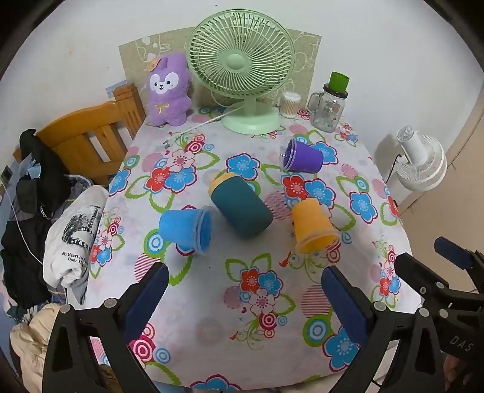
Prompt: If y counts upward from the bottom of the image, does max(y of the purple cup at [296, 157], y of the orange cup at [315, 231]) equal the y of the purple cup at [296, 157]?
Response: yes

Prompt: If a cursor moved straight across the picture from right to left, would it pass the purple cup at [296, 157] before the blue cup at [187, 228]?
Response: yes

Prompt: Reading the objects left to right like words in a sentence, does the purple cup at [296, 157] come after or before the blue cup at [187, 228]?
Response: after

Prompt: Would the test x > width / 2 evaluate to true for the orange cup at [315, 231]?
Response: yes

